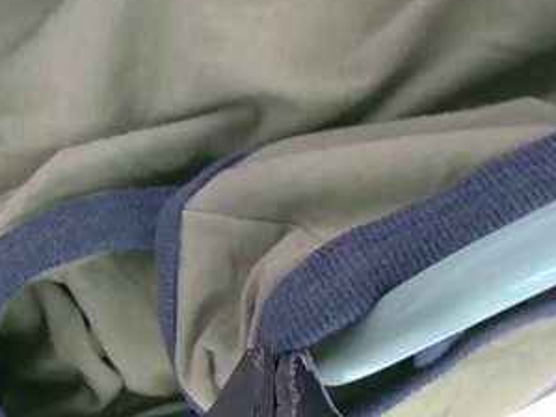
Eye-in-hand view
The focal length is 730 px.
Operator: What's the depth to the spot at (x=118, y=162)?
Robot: 0.182 m
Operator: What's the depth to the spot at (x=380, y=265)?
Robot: 0.141 m
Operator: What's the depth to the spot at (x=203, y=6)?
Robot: 0.182 m
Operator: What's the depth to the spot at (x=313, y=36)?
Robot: 0.185 m
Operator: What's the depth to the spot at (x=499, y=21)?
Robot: 0.187 m
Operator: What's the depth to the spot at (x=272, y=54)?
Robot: 0.182 m
